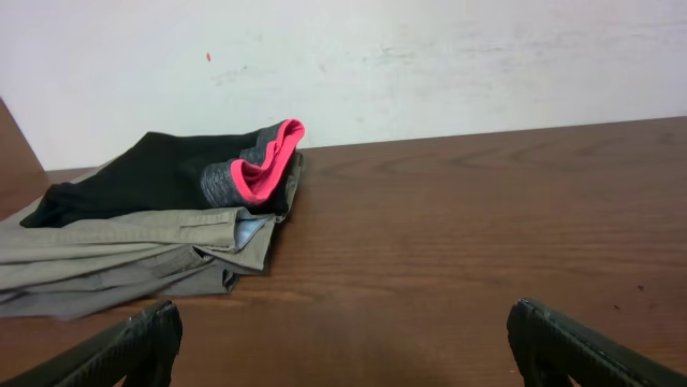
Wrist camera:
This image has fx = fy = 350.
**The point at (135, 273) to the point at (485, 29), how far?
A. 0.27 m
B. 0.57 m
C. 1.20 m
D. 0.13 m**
B

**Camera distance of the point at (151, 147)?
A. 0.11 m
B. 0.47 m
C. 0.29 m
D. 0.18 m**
B

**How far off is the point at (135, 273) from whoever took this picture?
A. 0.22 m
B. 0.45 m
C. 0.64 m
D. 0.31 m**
D

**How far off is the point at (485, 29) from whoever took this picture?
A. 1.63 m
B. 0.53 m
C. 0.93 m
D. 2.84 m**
B

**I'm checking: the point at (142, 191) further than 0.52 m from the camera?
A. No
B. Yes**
A

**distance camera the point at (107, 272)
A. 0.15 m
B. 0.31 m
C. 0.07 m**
B

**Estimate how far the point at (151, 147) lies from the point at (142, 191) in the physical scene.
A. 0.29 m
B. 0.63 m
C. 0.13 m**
C

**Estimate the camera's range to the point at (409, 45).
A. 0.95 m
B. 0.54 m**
B

